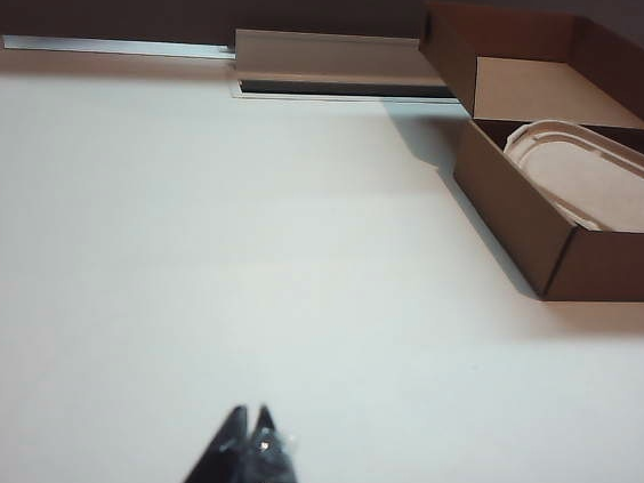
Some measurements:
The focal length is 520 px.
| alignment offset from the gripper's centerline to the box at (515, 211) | 177 mm to the right / 117 mm down. |
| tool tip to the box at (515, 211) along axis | 303 mm. |
